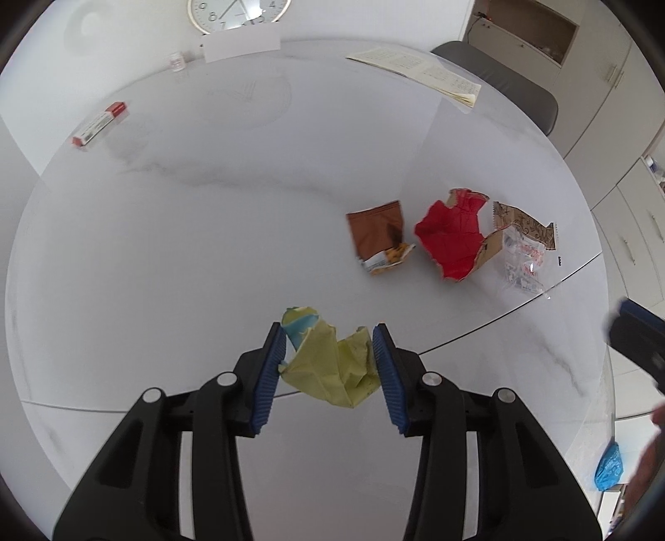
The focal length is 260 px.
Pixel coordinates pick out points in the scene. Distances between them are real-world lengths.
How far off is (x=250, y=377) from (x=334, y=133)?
0.305 metres

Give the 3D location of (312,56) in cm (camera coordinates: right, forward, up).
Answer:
(-3.5, 42.9, 48.3)

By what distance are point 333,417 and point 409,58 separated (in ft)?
2.505

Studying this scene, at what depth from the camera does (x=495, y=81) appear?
0.504m

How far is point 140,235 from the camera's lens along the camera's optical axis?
0.718 feet

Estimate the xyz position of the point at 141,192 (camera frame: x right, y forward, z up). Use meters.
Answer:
(-0.228, 0.243, 0.095)

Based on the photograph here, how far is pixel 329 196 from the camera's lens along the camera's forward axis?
249 mm

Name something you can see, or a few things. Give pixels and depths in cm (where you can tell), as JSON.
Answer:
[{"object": "grey chair", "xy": [498, 80]}, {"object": "open booklet", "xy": [415, 72], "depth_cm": 42.5}, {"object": "red torn paper bag", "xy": [456, 234]}, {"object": "white round table", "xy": [207, 249], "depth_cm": 21.6}, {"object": "brown snack wrapper", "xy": [380, 236], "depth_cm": 21.4}, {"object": "crumpled yellow paper", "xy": [332, 366], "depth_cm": 10.3}]

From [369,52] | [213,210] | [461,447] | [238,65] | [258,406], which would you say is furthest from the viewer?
[369,52]

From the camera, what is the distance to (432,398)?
0.220 ft

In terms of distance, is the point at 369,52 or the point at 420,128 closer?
the point at 420,128

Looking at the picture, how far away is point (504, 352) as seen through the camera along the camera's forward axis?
19.2cm

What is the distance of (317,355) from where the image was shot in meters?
0.103

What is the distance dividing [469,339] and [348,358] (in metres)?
0.148

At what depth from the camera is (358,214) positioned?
0.777 feet

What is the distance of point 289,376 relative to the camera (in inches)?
3.90

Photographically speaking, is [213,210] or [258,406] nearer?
[258,406]

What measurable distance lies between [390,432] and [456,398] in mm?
131
